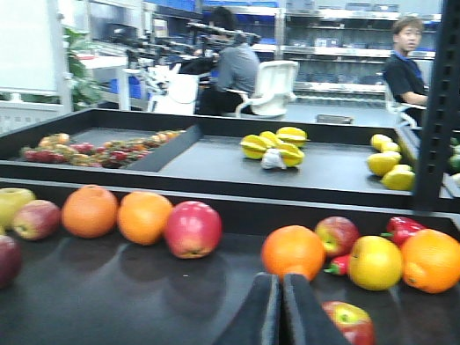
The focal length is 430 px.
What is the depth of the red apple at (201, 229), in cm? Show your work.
Actual span ≈ 9.4 cm
Opposite edges: (164, 229), (222, 229)
Apparent span = 222 − 164 = 58 px
Depth = focal length × actual span ÷ apparent span = 430 × 9.4 ÷ 58 = 69.7 cm
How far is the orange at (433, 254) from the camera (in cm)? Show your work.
Actual span ≈ 9.5 cm
Opposite edges: (433, 230), (433, 292)
Apparent span = 292 − 230 = 62 px
Depth = focal length × actual span ÷ apparent span = 430 × 9.5 ÷ 62 = 65.9 cm
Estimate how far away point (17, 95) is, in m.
1.64
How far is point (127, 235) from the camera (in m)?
0.76
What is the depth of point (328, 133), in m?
1.59
